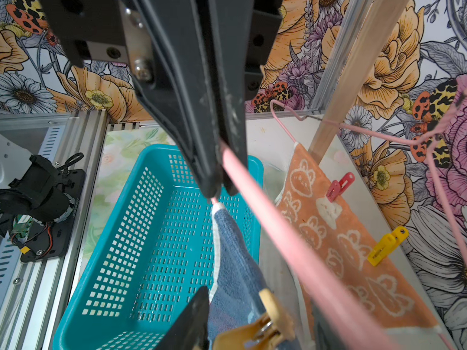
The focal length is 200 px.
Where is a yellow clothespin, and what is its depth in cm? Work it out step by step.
Pixel: (390, 242)
Edge pixels: (369, 261), (404, 228)
Span in the image = √((404 − 369)² + (261 − 228)²) = 48 px
True span ≈ 5.4 cm
Distance = focal length × true span ÷ span in the image = 200 × 5.4 ÷ 48 = 22.5 cm
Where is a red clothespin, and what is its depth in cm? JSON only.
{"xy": [337, 188], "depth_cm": 25.9}
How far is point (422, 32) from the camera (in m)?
0.404
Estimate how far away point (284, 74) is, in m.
0.647
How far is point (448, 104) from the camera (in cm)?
37.7
